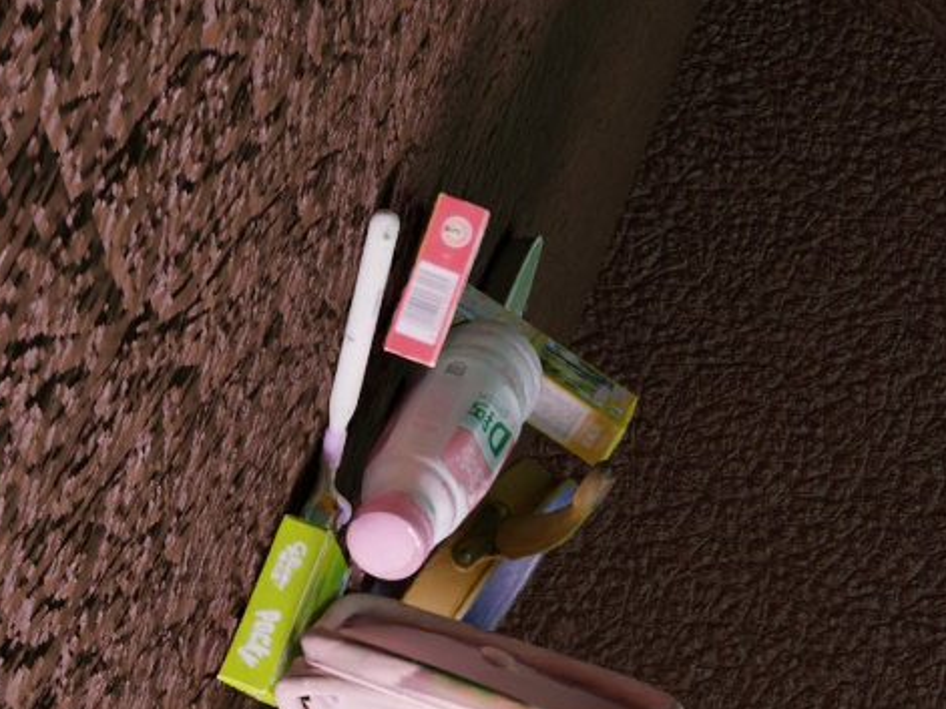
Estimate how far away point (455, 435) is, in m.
0.930
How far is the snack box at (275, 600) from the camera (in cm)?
93.7
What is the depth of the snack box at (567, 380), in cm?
109.3
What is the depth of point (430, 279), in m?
0.900
